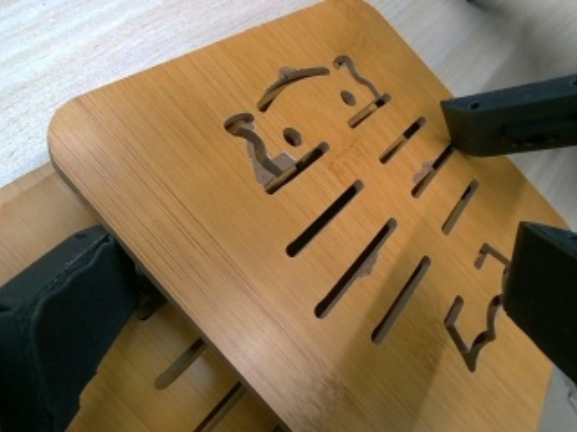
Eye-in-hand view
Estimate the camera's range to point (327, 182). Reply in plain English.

Somewhere near 11.0 centimetres.

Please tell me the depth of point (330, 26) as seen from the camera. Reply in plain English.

Around 14.2 centimetres.

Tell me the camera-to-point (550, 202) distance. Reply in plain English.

About 17.1 centimetres from the camera.

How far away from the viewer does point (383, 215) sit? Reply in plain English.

Looks like 11.5 centimetres.

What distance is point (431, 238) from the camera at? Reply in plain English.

About 12.0 centimetres from the camera.

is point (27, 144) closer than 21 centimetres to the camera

Yes

